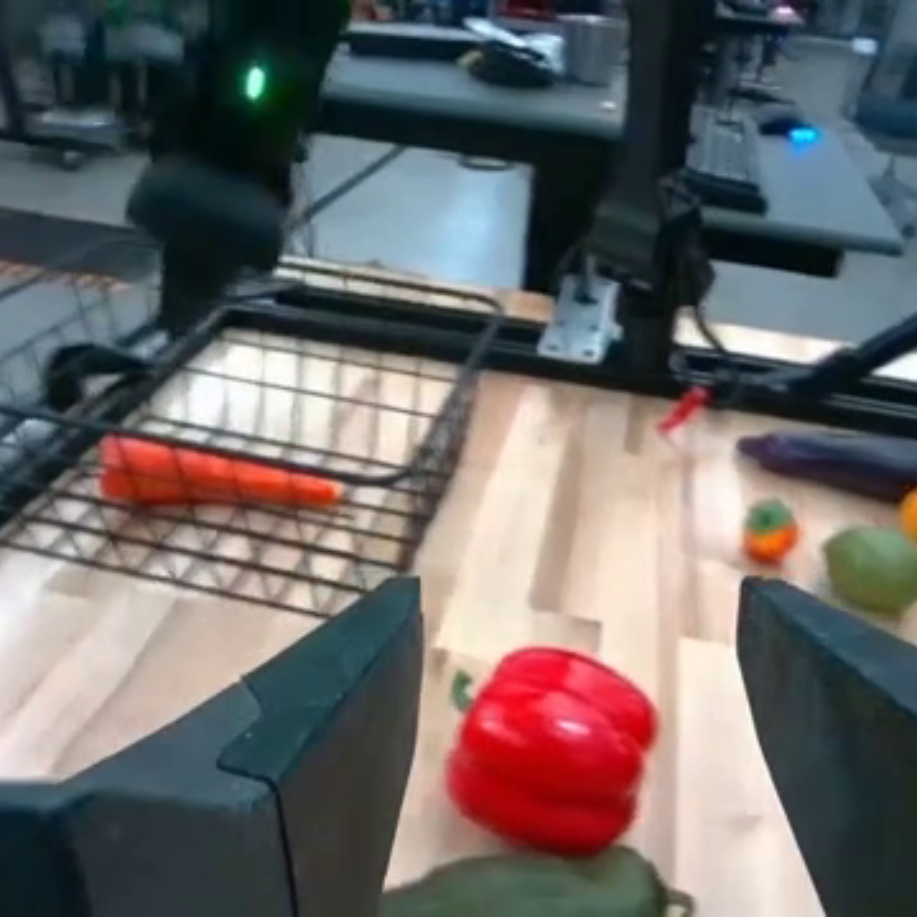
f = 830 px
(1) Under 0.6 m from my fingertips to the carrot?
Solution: Yes.
